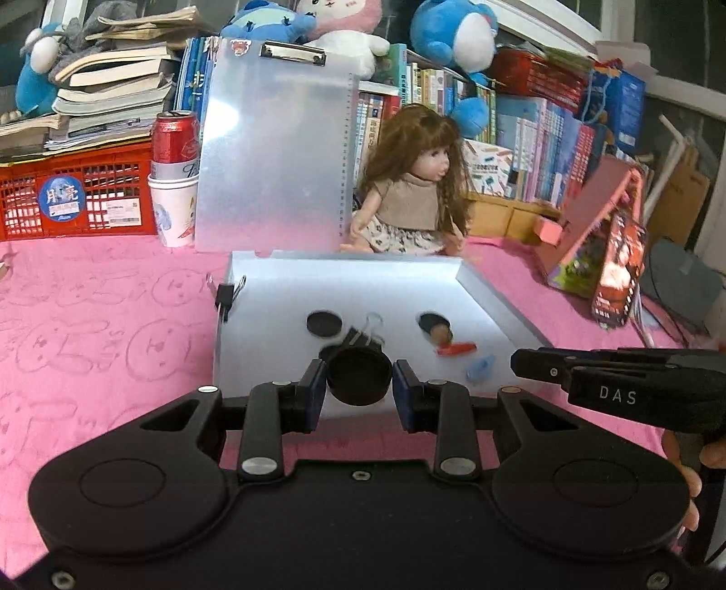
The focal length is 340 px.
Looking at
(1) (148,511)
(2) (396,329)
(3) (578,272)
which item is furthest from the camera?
(3) (578,272)

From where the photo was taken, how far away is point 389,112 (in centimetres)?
48.1

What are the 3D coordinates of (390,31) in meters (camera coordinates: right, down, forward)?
(0.057, -0.502, 0.528)

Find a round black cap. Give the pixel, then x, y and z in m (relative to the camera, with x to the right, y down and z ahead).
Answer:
[359,381], at (-0.001, 0.047, 0.164)

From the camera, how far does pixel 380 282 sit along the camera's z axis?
0.41m

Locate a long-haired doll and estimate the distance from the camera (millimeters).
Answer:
[410,191], 478 millimeters

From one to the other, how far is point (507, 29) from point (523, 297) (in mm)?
636

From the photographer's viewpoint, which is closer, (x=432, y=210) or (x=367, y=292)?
(x=367, y=292)

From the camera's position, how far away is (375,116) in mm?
489

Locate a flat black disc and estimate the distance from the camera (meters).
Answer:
(323,322), 0.313 meters

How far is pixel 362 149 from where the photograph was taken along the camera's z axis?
492 mm

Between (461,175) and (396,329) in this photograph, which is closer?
(396,329)

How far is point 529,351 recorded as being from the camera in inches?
7.80

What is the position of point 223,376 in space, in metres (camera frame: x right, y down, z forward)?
(-0.104, 0.068, 0.237)

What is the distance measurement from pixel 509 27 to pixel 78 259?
95.7 cm

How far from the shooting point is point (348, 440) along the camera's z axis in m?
0.21

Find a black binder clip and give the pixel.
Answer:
(359, 337)

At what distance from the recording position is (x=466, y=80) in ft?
1.75

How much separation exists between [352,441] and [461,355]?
149 mm

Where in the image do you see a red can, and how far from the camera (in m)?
[174, 140], 0.340 m

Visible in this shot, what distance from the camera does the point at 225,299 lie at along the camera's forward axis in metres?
0.28

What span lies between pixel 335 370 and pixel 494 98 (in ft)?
2.09
